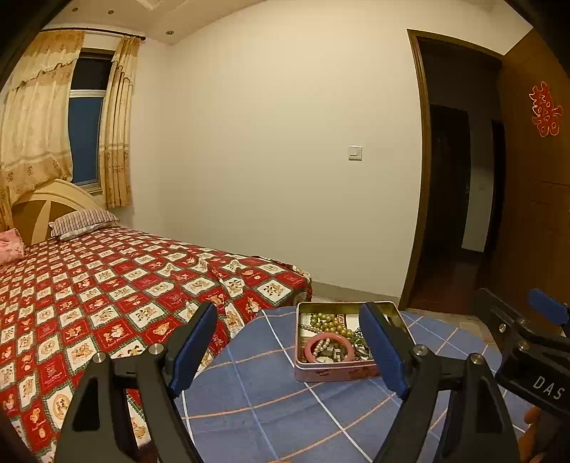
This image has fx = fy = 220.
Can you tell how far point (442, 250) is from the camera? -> 249.6 cm.
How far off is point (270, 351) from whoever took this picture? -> 34.0 cm.
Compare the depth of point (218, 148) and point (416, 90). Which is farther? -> Point (218, 148).
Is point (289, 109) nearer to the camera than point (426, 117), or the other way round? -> Point (426, 117).
